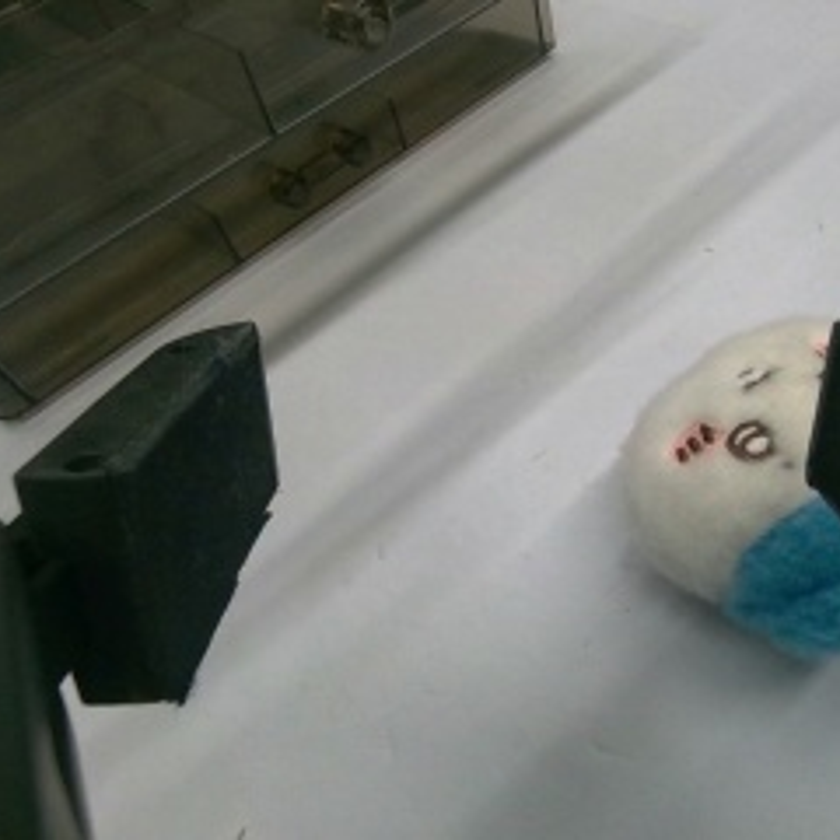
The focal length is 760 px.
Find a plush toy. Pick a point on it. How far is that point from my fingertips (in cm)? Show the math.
Where the fingertips would meet: at (538, 387), depth ≈ 10.8 cm
Plush toy: at (754, 544), depth ≈ 12.3 cm
Forward = object depth - fingertip depth = 12.3 - 10.8 = 1.5 cm
Right of the fingertips ≈ 3.6 cm
Down from the fingertips ≈ 2.5 cm
Distance = √(forward² + right² + down²) = √(1.5² + 3.6² + 2.5²) = 4.6 cm
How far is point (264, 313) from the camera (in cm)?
22.6
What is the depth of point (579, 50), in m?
0.294
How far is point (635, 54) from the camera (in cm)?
28.5
